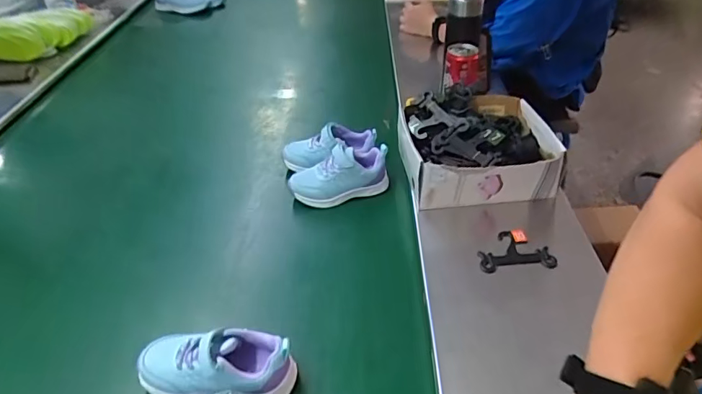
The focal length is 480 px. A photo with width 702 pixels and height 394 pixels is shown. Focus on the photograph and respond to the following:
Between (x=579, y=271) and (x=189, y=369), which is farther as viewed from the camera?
(x=579, y=271)

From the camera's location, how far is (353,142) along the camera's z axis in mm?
867

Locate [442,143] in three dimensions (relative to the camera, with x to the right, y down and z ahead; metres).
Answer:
(0.144, -0.083, 0.738)

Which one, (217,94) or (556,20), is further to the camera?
(217,94)

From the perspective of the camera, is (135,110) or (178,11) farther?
(178,11)

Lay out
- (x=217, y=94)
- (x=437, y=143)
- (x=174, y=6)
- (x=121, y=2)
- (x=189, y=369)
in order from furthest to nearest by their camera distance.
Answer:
(x=121, y=2)
(x=174, y=6)
(x=217, y=94)
(x=437, y=143)
(x=189, y=369)

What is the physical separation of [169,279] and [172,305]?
0.046m

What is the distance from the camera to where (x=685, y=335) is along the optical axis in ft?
1.061

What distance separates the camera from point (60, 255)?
0.731 m

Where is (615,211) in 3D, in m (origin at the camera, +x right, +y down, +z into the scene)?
(0.790, 0.043, 1.399)

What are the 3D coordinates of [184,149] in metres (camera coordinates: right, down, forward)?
(-0.320, -0.092, 0.938)

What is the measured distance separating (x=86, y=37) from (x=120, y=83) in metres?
0.152

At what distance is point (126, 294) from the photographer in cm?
75.0

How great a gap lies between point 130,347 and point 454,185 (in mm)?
565

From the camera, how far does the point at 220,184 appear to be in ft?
2.651

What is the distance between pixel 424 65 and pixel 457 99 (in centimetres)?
53.9

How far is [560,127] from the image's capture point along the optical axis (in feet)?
4.305

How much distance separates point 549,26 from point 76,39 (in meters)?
1.242

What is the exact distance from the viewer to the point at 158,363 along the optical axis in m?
0.512

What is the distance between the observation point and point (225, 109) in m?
1.045

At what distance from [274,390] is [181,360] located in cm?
10.1

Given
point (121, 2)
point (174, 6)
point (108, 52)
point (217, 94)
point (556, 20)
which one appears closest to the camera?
point (556, 20)

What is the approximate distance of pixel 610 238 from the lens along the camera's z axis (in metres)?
1.336
